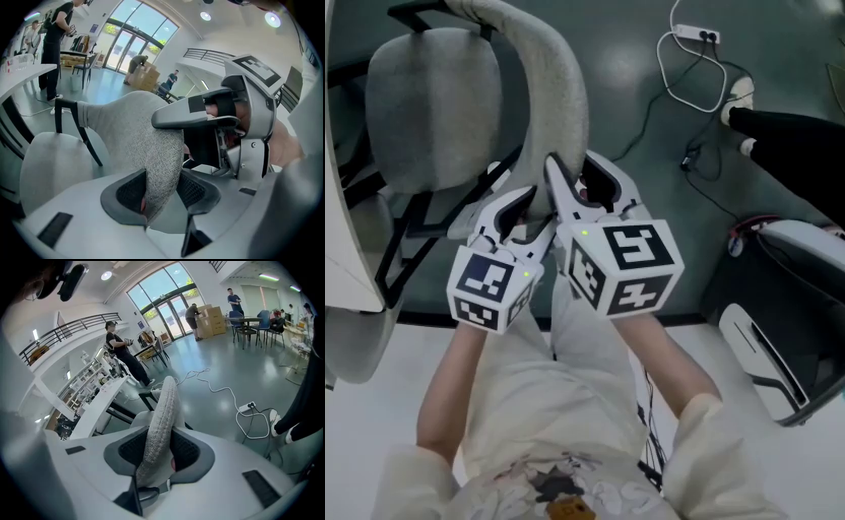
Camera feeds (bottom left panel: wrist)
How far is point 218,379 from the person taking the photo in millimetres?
1002

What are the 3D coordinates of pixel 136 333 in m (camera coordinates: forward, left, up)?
(4.317, 1.640, 3.749)

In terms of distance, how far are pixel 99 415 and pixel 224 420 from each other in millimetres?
1044

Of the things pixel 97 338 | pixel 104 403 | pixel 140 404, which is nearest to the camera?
pixel 104 403

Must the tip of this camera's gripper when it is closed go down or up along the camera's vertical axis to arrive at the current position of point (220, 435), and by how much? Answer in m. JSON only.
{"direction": "down", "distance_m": 0.389}

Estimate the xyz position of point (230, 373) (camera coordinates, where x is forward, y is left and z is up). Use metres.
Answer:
(0.955, -1.107, 0.254)

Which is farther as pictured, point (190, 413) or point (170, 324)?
point (170, 324)

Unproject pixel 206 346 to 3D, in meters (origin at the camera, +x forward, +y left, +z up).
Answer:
(1.986, -1.424, 1.332)

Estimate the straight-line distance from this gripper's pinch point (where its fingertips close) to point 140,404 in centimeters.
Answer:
151.7

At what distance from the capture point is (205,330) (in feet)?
7.517

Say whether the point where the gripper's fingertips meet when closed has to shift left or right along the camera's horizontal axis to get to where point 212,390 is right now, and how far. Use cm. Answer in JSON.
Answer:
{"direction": "right", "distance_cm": 72.1}

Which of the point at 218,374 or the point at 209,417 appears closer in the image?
the point at 209,417

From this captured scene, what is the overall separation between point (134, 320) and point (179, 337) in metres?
3.118

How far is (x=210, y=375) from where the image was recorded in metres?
1.148

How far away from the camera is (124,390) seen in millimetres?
2616

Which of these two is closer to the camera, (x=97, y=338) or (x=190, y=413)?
(x=190, y=413)

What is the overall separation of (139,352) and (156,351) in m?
0.495

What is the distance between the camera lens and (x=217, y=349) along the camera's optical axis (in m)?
1.605

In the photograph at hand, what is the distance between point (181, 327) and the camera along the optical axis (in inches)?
149.64

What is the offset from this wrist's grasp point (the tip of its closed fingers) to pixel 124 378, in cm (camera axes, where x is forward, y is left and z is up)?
(43.8, 26.7, 13.6)

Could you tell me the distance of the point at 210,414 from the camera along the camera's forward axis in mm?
746

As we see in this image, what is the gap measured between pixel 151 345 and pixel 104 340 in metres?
3.839

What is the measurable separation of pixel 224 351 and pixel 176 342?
322.6cm

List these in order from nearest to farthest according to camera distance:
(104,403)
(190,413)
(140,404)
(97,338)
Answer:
(104,403) → (190,413) → (140,404) → (97,338)

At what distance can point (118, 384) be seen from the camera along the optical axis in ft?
1.636

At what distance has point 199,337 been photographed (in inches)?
100.82

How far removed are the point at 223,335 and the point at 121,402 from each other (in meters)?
4.231
